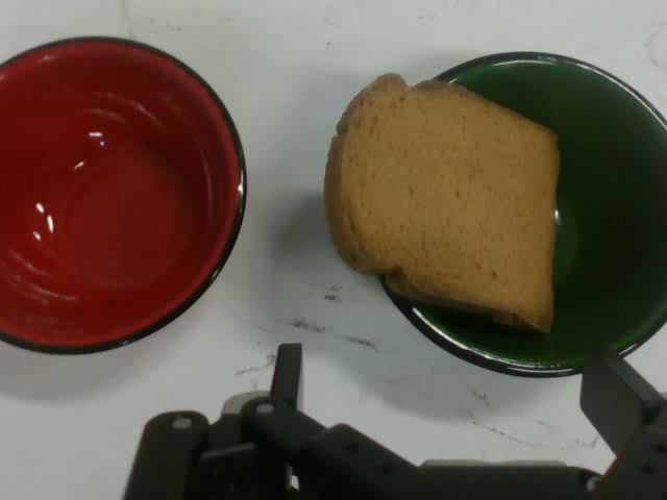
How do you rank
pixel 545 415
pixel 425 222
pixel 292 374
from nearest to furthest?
pixel 292 374
pixel 425 222
pixel 545 415

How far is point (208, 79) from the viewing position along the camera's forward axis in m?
0.36

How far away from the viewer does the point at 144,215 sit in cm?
34.3

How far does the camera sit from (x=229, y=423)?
131mm

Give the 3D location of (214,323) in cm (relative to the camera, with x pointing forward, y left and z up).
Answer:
(33.7, 6.4, -4.0)

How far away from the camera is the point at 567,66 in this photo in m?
0.30

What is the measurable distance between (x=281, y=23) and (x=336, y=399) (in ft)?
0.71

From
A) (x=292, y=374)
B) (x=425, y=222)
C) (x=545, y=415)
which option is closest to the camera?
(x=292, y=374)

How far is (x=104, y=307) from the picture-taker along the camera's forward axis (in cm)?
32.3

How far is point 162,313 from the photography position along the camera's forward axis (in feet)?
0.93

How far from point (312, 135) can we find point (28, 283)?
0.17 m

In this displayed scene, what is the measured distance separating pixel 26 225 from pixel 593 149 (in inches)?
11.58

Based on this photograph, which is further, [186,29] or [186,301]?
[186,29]

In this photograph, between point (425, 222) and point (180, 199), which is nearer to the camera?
point (425, 222)

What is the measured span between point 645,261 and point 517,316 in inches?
2.61

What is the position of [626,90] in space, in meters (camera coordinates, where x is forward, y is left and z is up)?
(0.298, -0.137, 0.075)

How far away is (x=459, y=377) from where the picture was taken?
13.03 inches

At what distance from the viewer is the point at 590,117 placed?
0.31m

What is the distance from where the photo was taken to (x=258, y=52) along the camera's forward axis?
365 mm

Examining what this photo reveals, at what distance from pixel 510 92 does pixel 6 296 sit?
26.2cm

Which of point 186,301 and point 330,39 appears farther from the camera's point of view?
point 330,39

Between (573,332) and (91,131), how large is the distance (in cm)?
26.8

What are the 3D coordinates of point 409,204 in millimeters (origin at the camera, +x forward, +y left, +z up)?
(273, -32, 19)
